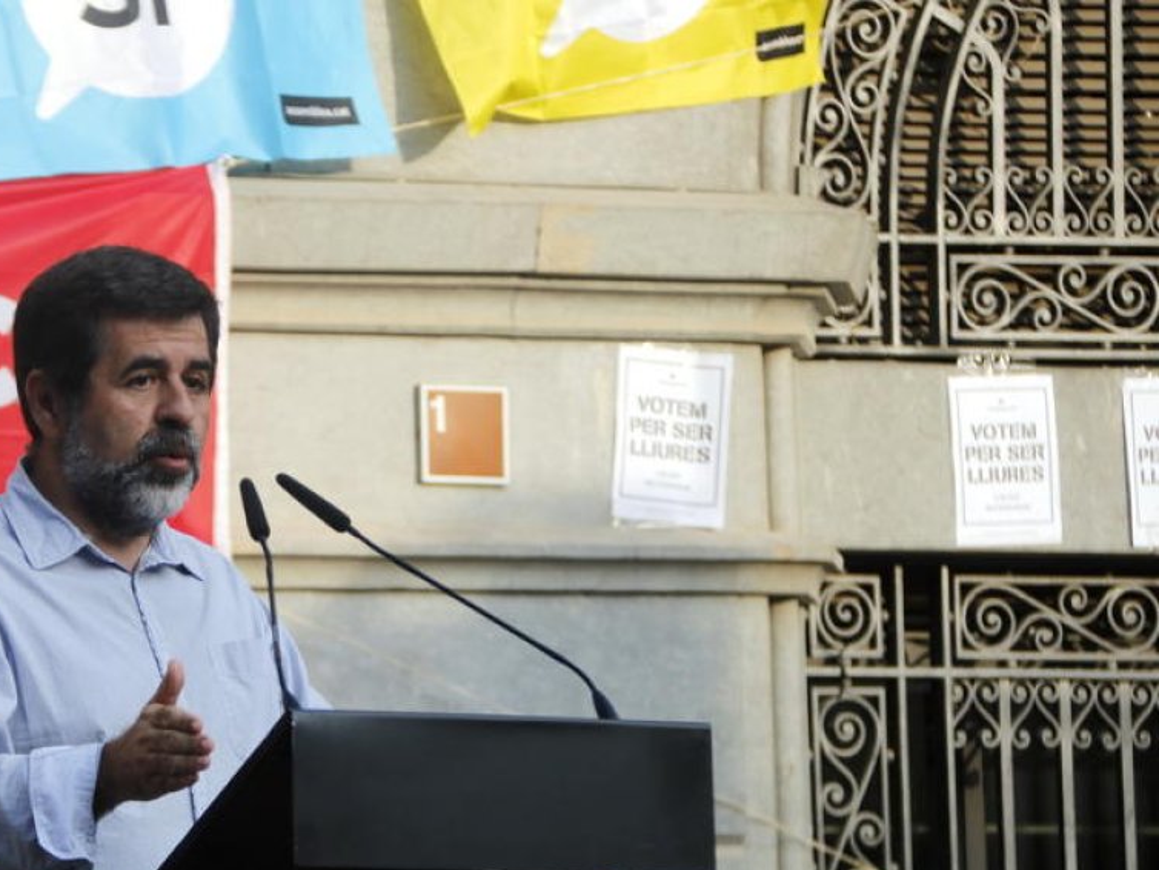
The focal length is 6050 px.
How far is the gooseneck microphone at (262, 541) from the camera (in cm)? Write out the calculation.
Edges: (247, 477), (294, 709)
True size across the view ≈ 31.3 cm
Size in the image = √((294 − 247)² + (709 − 477)²) = 237 px
Distance from the camera = focal length × true size / size in the image = 6050 × 31.3 / 237 = 799.0 cm
